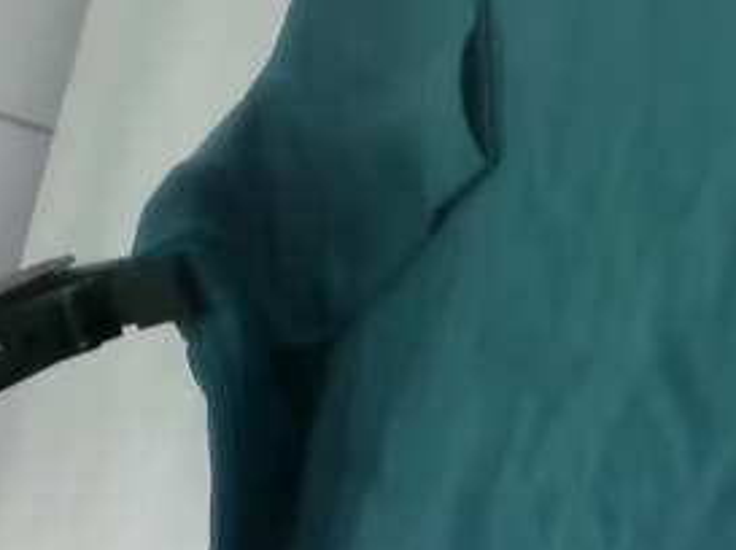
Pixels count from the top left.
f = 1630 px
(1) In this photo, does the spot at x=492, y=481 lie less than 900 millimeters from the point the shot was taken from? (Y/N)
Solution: Y
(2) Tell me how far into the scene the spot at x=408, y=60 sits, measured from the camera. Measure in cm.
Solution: roughly 50.4 centimeters
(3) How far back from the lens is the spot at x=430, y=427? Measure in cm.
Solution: roughly 44.4 centimeters
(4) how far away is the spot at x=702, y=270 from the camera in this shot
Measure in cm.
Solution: roughly 34.7 centimeters
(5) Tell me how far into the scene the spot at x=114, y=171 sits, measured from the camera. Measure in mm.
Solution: roughly 807 millimeters
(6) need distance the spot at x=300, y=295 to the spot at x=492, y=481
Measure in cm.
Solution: roughly 14.2 centimeters
